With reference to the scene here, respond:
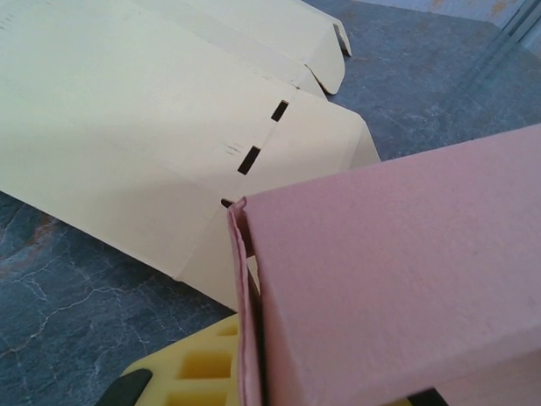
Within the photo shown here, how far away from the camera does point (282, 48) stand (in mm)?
246

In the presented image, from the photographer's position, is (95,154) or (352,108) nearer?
(95,154)

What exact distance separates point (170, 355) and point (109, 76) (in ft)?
0.48

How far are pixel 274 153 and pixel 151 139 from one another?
0.191ft

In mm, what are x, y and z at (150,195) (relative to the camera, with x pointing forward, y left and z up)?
(141, 49, 3)

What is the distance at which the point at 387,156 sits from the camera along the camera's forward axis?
249mm

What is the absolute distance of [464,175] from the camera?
65 millimetres

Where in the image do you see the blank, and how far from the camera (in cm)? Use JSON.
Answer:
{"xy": [124, 125], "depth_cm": 15.4}

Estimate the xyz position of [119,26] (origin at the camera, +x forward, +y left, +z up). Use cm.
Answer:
(19.0, 8.4, 9.8)

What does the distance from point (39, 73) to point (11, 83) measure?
1.2 cm

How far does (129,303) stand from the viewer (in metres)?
0.14

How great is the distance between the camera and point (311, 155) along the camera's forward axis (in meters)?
0.18

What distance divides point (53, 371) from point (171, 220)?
0.07 metres

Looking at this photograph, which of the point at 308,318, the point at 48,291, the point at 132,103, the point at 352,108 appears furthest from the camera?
the point at 352,108

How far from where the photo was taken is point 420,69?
365 millimetres

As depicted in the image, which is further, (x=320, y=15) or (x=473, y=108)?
(x=473, y=108)

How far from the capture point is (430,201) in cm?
6.1

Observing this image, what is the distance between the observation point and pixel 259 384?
59 mm
